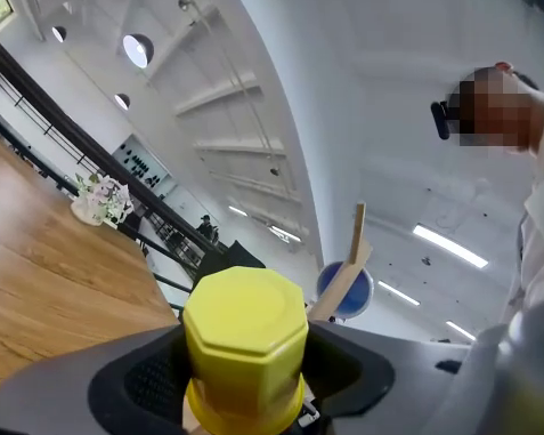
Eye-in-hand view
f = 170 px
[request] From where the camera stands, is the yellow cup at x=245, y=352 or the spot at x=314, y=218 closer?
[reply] the yellow cup at x=245, y=352
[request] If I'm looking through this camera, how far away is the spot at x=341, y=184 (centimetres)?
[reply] approx. 261.6 centimetres
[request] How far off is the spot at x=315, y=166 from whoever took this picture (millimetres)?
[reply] approx. 1856 millimetres
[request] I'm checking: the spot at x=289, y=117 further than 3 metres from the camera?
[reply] no
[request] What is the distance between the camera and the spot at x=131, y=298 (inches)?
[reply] approx. 11.4 inches
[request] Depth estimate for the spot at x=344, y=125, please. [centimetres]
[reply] approx. 209.9 centimetres
